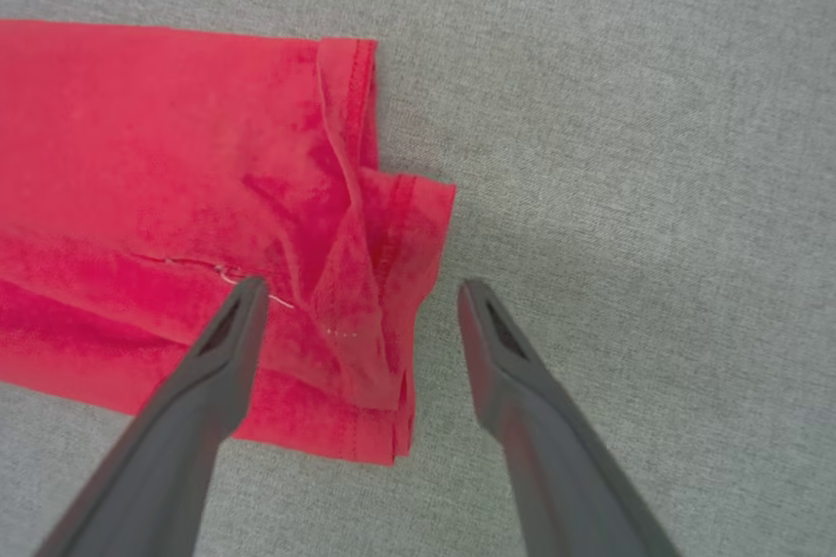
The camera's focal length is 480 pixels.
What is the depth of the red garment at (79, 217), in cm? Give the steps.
Real span ≈ 13.3 cm
Edges: (63, 395), (98, 25)
Span in the image = √((98 - 63)² + (395 - 25)²) = 372 px
Distance = focal length · real span / span in the image = 480 · 13.3 / 372 = 17.2 cm
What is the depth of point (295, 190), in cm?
14.9
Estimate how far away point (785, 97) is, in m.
0.172
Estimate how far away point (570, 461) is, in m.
0.068
